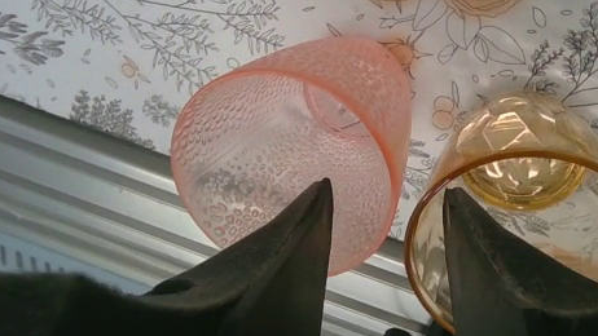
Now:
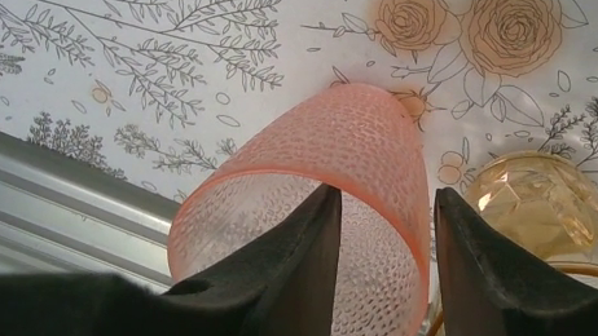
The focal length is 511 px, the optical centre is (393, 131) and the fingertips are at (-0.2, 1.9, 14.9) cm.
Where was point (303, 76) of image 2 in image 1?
[301, 35]
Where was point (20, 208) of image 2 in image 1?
[65, 184]
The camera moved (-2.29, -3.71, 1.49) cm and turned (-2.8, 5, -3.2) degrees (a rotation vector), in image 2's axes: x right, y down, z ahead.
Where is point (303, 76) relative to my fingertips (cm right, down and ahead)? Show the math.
Same point in image 1: (301, 35)
Lens distortion: small
With the camera's turn undone = (301, 35) rotated by (2.8, -5, 3.2) degrees = (259, 0)
Parallax in y = 0 - 76 = -76 px
Pixels from centre = 0 - 131 = -131 px
Depth = (focal length × move down - pixels from centre × move ahead) / parallax = (511 × (-3.71) - (-131) × 1.49) / (-76) = (-1895.81 - (-195.19)) / (-76) = -1700.62 / (-76) = 22.4 cm
Right of the camera = (x - centre x) × depth / focal length = (303 - 393) × 22.4 / 511 = -3.9 cm
Down from the camera = (y - centre y) × depth / focal length = (76 - 131) × 22.4 / 511 = -2.4 cm
Offset = (right, down, depth) - fingertips = (-3.9, -2.4, 22.4) - (-0.2, 1.9, 14.9) = (-3.7, -4.3, 7.5) cm
Between the fingers? no
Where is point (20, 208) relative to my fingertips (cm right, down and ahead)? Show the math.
Same point in image 1: (65, 184)
Lens distortion: small
With the camera's turn undone = (65, 184) rotated by (2.8, -5, 3.2) degrees = (-3, 141)
Parallax in y = 141 - 208 = -67 px
Pixels from centre = 141 - 131 = 10 px
Depth = (focal length × move down - pixels from centre × move ahead) / parallax = (511 × (-3.71) - 10 × 1.49) / (-67) = (-1895.81 - 14.9) / (-67) = -1910.71 / (-67) = 28.5 cm
Right of the camera ≈ -21.1 cm
Down from the camera ≈ 4.4 cm
Offset = (right, down, depth) - fingertips = (-21.1, 4.4, 28.5) - (-0.2, 1.9, 14.9) = (-20.9, 2.5, 13.6) cm
Between the fingers? no
